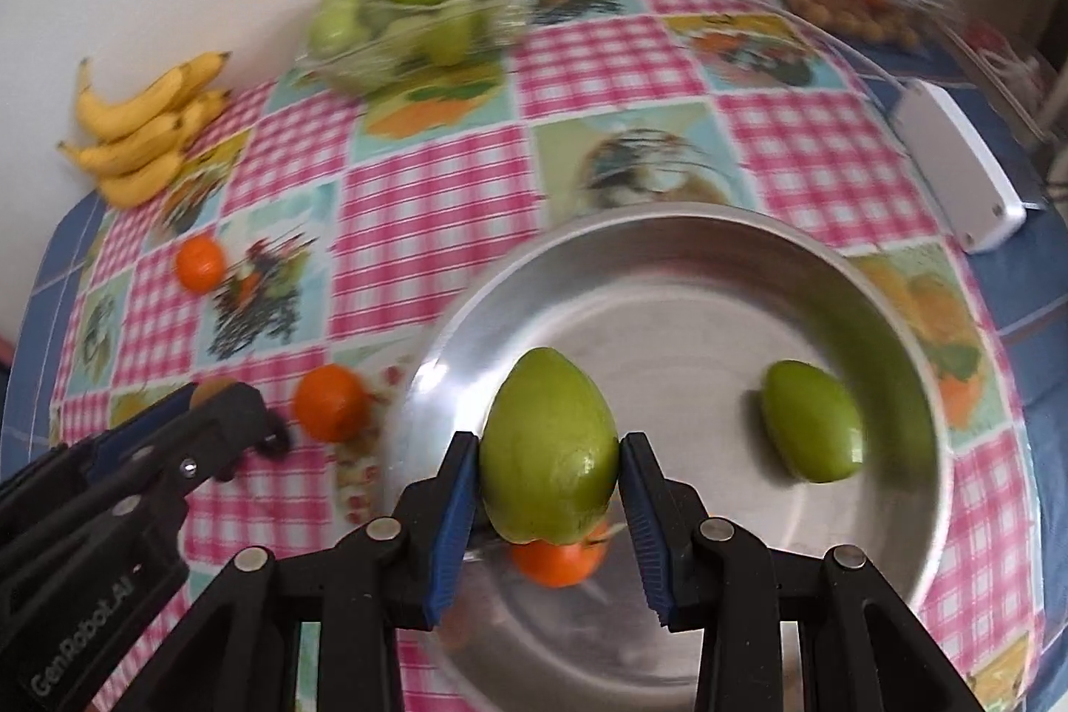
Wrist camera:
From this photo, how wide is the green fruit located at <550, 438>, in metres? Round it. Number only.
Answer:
0.03
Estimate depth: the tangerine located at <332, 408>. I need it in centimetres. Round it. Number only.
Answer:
18
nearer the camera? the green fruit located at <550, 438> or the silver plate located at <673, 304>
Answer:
green fruit
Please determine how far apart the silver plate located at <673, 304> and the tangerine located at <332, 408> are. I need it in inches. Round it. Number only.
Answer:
6
